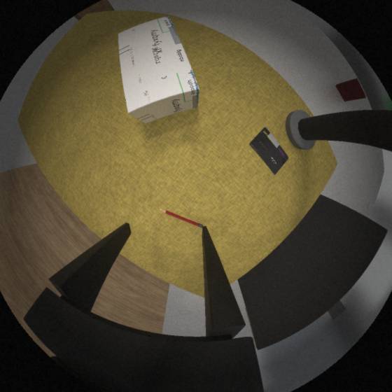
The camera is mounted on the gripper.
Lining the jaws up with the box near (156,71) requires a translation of 14 millimetres left and 219 millimetres up.
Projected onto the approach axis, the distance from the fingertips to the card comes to 104 millimetres.
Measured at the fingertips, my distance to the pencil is 100 millimetres.
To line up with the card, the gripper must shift right.
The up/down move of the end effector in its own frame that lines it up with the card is 108 millimetres up.
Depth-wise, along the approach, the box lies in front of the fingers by 27 millimetres.
